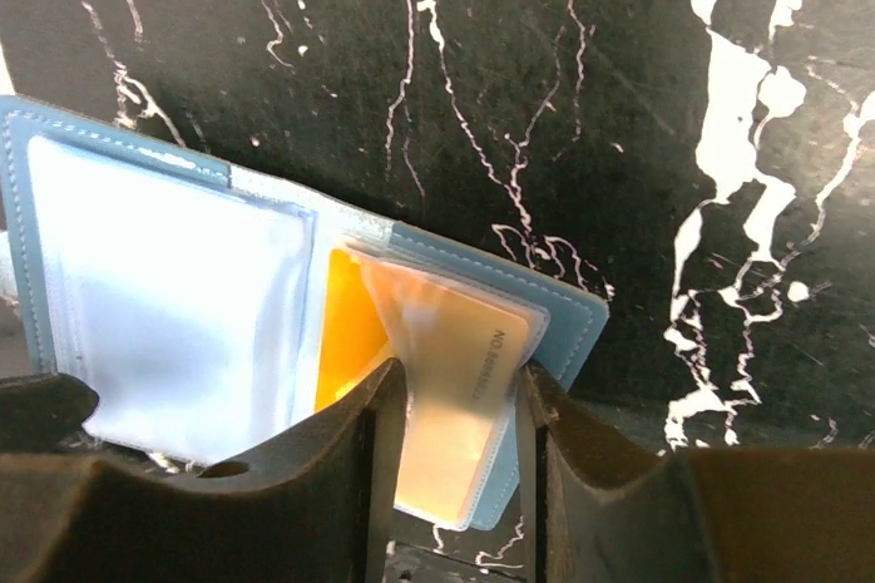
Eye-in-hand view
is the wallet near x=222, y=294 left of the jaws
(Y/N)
Y
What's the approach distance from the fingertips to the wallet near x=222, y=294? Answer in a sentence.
In the pointing direction, the distance still to close between the jaws and the wallet near x=222, y=294 is 0.6in.
